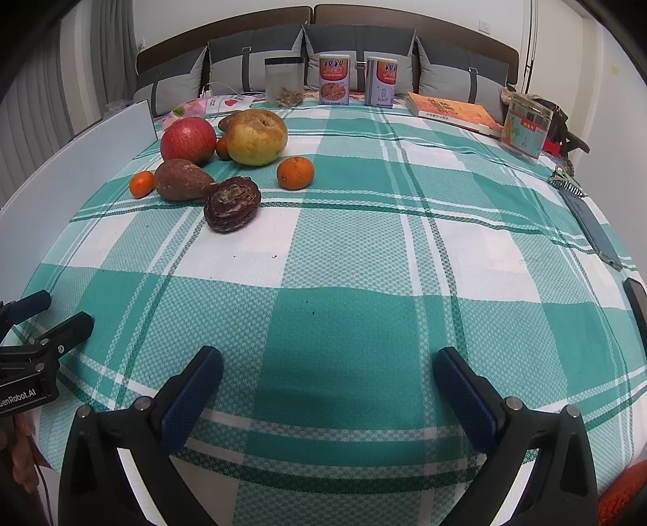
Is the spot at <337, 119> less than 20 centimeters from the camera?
no
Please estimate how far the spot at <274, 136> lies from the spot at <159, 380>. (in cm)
Estimated: 21.8 centimeters.
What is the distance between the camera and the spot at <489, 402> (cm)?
Estimated at 6.2 centimeters.
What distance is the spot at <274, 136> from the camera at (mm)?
Somewhere near 205 millimeters.
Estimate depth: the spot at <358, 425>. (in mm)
89 millimeters.
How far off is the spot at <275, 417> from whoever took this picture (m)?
Estimated at 0.091 meters.
